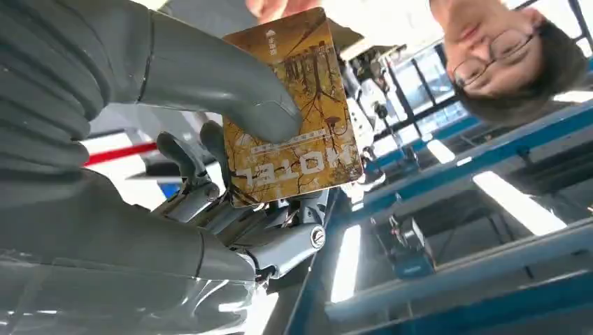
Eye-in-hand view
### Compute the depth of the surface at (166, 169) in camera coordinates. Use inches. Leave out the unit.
51.0

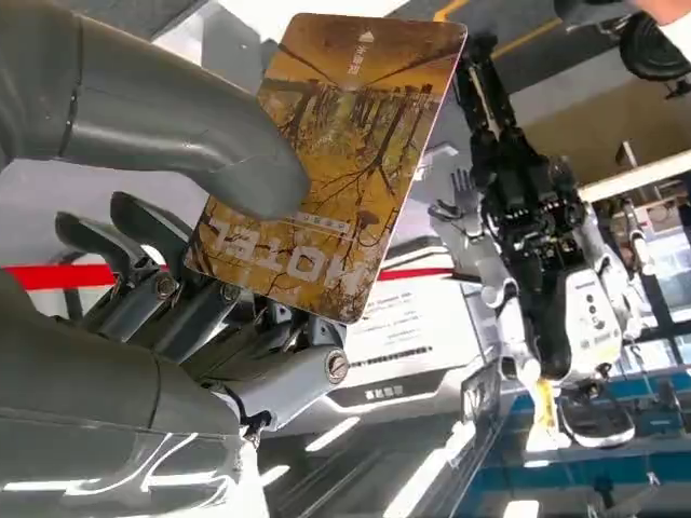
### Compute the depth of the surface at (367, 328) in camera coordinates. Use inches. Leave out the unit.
319.4

